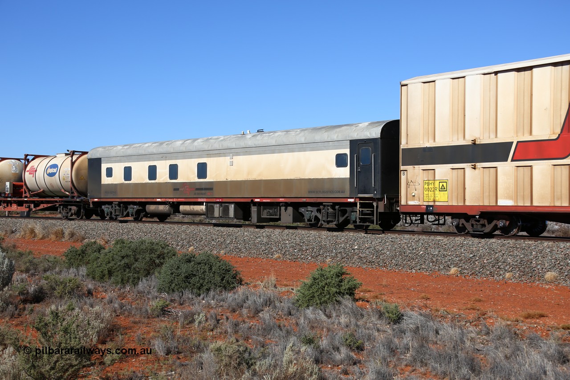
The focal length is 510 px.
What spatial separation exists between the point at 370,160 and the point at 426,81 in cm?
315

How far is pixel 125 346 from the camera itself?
21.0ft

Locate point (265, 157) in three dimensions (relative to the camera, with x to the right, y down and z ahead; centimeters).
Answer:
(-73, -119, 1870)

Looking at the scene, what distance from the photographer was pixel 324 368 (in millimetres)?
5648

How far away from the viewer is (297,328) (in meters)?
7.24

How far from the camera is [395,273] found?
460 inches

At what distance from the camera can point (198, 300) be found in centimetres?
896

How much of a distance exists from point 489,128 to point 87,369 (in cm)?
1103

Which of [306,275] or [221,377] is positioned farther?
[306,275]

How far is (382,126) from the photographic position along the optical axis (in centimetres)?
1605

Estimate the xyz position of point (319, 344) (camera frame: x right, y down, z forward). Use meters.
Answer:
(0.42, 1.84, 6.08)

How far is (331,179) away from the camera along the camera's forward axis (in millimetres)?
16984

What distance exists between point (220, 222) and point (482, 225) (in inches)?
509

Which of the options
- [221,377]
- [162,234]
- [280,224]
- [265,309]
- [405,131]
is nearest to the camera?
[221,377]

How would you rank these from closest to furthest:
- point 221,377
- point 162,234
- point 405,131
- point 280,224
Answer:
point 221,377
point 405,131
point 162,234
point 280,224

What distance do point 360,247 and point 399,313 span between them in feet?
19.3

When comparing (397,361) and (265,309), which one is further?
(265,309)

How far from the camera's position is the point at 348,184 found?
16.6m

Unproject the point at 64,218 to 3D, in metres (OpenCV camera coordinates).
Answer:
(-11.12, 1.44, 25.69)

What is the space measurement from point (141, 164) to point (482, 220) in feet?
48.1

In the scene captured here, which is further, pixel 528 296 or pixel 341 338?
pixel 528 296

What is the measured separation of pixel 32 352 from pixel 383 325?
4380 millimetres

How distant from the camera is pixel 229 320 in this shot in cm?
725
